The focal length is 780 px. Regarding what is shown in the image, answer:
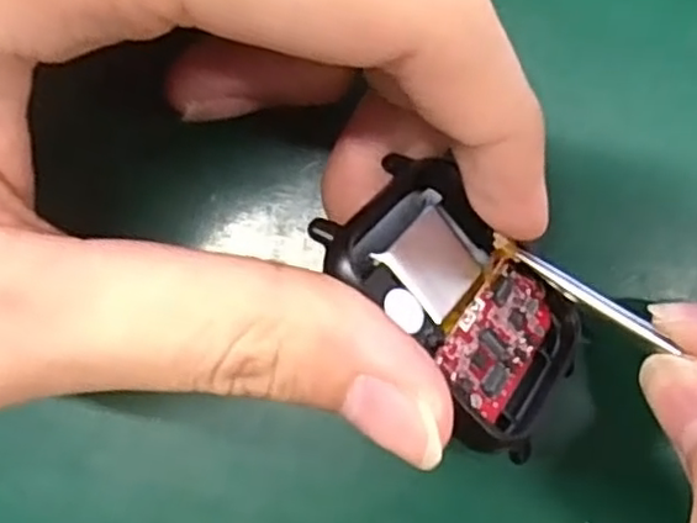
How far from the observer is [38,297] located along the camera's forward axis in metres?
0.100

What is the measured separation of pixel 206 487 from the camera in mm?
144

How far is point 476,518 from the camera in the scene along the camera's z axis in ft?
0.458

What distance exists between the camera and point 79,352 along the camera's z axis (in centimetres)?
10.1

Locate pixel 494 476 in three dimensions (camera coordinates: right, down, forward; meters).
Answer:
(0.027, 0.040, 0.141)

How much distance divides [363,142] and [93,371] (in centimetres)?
5.8

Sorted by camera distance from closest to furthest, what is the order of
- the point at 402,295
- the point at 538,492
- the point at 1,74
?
the point at 1,74 → the point at 402,295 → the point at 538,492

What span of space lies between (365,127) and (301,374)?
0.048m

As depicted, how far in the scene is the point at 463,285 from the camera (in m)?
0.128

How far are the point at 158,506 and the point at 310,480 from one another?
28 millimetres

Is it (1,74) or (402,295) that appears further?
(402,295)

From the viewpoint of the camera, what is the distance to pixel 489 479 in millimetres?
141

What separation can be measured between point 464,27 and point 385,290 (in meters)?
0.039

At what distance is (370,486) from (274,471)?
0.058 feet

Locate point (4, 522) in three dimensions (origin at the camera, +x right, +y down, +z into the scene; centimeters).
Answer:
(-6.1, 4.7, 14.7)

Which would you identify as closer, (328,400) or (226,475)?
(328,400)

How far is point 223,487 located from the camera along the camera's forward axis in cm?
14.4

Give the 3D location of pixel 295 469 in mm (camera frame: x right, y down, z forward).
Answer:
(-9, 38, 143)

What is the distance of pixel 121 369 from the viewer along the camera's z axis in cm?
10.4

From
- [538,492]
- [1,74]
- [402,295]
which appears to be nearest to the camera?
[1,74]

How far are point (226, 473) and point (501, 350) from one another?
0.056 meters

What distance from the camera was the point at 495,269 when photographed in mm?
131

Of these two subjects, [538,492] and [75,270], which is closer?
[75,270]
